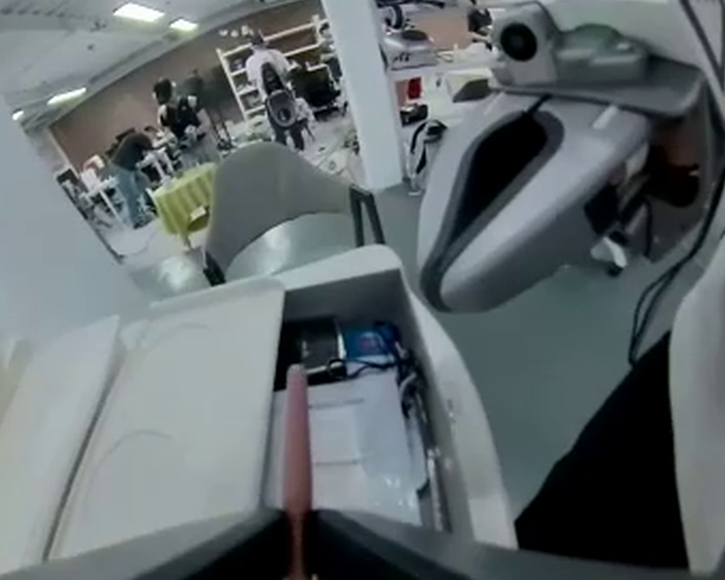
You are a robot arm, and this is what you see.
(1) Give me the depth of the slim pink pencil at column 298, row 448. Use cm. Just the number.
Solution: 11.0
(2) farther from camera: the surface at column 20, row 382 than the surface at column 159, row 495?
Solution: Yes
(3) I need to know which of the surface at column 503, row 536 and the surface at column 167, row 349 is farther from the camera.
Solution: surface at column 167, row 349
(4) How far into the scene is the surface at column 163, row 431, counting from the camera? Use cm. Just the number.
Solution: 17.1
(5) Is the surface at column 522, row 358 or the surface at column 356, row 431 the nearer one?
Solution: surface at column 356, row 431
(6) Quick check: how far is the surface at column 356, row 431 from the slim pink pencil at column 298, row 448? Use cm. Just the number.
Solution: 10.9
